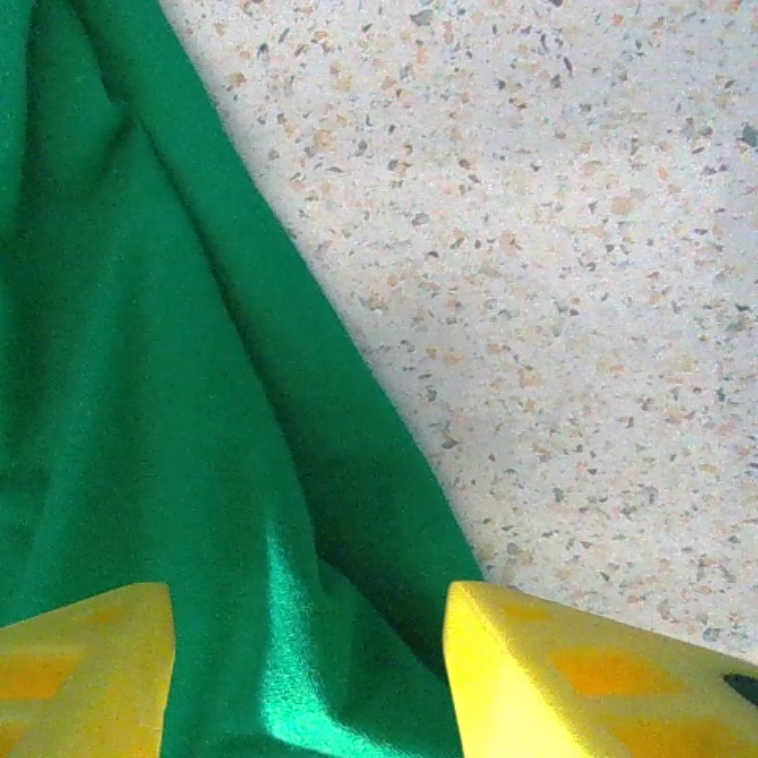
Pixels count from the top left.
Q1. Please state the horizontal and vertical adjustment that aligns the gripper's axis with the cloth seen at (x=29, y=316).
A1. 66 mm left and 22 mm up

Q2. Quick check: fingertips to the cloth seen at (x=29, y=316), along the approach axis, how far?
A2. 70 mm

